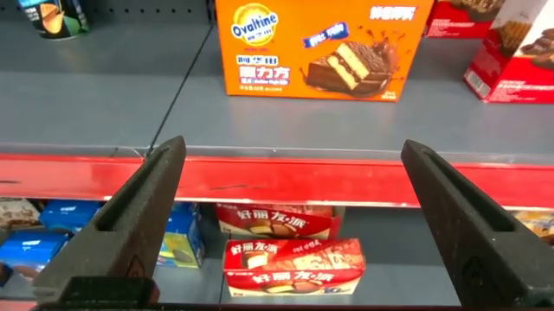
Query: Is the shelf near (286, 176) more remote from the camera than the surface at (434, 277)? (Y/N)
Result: N
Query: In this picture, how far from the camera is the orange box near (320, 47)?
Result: 26.1 cm
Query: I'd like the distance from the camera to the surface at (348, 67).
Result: 27.1 cm
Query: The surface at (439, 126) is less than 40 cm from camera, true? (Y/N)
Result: Y
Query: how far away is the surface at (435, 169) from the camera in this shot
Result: 10.2 cm
